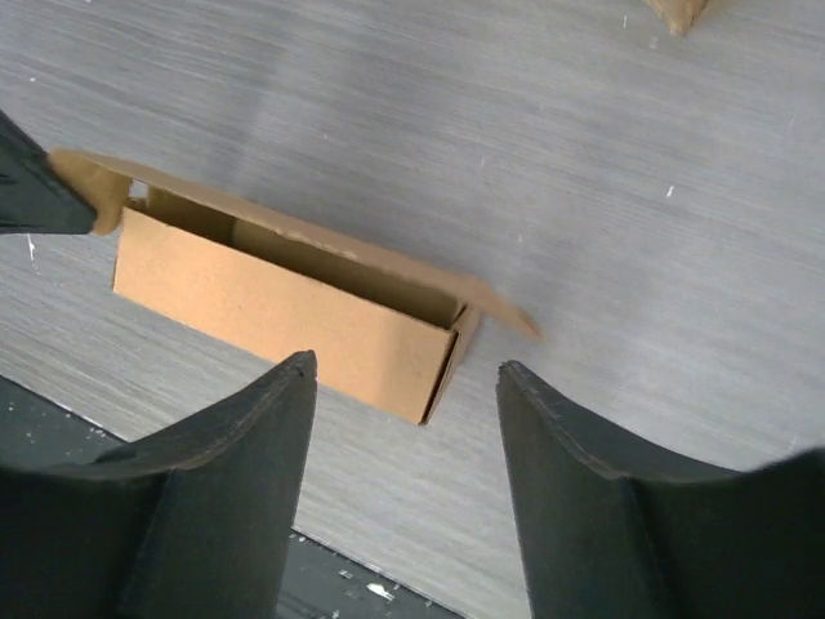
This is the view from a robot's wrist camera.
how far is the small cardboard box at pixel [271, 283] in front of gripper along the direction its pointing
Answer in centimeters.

About 7.8cm along the axis.

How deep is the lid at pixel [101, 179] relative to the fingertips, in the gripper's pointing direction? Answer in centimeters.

Roughly 10.7cm ahead of the tips.

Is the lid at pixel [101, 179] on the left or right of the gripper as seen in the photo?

From what I can see, left.

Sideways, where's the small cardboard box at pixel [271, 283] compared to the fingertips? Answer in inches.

My estimate is 2.5in to the left.

